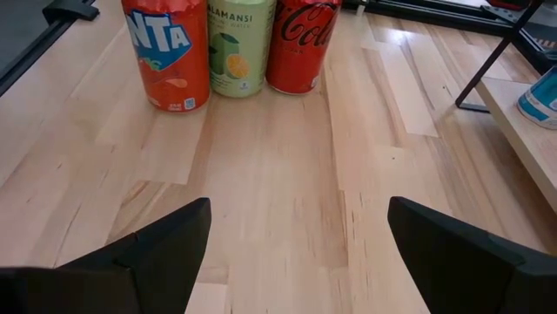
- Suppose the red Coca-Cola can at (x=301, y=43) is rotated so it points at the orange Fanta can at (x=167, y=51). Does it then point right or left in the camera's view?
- Left.
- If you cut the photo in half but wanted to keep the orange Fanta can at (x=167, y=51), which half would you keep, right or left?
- Left.
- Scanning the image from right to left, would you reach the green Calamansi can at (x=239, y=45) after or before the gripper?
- After.
